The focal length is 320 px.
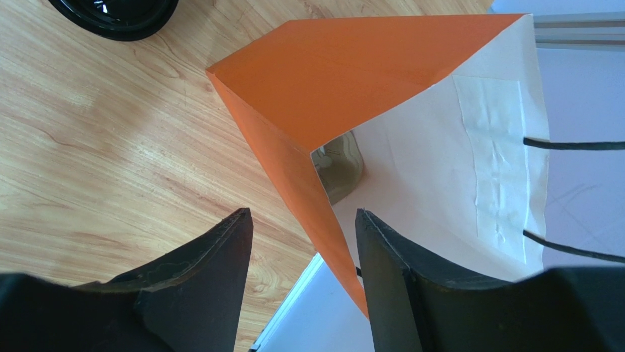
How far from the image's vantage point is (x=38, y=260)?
0.331 metres

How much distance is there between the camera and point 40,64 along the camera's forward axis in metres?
0.273

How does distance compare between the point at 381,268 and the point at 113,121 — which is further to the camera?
the point at 113,121

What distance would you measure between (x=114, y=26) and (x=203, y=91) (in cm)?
11.9

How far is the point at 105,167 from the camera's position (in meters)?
0.326

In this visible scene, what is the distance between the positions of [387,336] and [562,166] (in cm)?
39.0

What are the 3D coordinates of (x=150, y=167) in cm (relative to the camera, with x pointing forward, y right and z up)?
(34.5, -17.5, 0.9)

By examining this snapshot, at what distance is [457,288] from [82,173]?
37.2cm

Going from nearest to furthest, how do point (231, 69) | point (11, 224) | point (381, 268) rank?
point (381, 268) → point (231, 69) → point (11, 224)

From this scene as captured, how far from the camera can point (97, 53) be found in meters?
0.288

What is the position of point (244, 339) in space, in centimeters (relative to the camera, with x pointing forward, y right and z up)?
(50.4, -10.7, -25.7)

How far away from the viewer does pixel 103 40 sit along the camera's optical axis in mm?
286

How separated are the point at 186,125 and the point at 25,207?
0.566 ft

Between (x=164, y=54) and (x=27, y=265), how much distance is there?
0.262m

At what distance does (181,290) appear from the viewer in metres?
0.065

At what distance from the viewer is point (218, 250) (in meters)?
0.092

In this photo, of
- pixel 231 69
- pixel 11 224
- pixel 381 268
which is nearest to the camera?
pixel 381 268

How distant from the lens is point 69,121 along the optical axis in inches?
11.74

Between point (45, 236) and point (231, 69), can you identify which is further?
point (45, 236)

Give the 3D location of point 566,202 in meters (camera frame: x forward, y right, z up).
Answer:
(0.356, 0.277, -0.029)

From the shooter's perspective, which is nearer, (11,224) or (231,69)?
(231,69)

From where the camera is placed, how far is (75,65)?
0.284 meters
